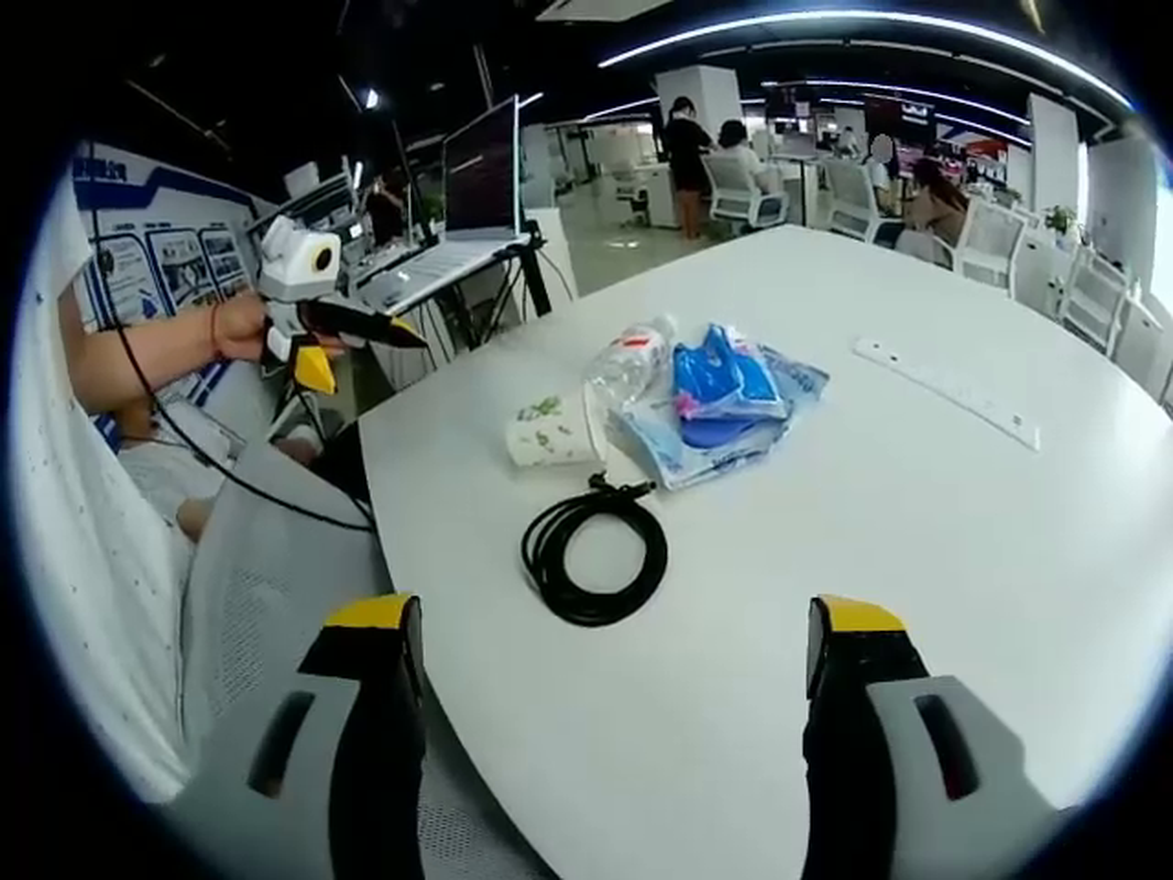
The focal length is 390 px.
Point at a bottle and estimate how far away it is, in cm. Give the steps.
Position in the image: (629, 365)
Endpoints: (618, 338), (655, 378)
Apparent size = sqrt((655 - 618)**2 + (378 - 338)**2) = 54 px
True size ~ 5.9 cm
Distance from the camera = focal length * true size / apparent size = 390 * 5.9 / 54 = 42.6 cm
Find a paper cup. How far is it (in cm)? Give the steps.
Position in the image: (559, 429)
Endpoints: (553, 394), (557, 462)
Apparent size = sqrt((557 - 553)**2 + (462 - 394)**2) = 68 px
True size ~ 6.0 cm
Distance from the camera = focal length * true size / apparent size = 390 * 6.0 / 68 = 34.4 cm
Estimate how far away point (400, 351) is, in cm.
165.7
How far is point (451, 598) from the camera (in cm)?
27.1
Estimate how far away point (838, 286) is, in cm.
57.3
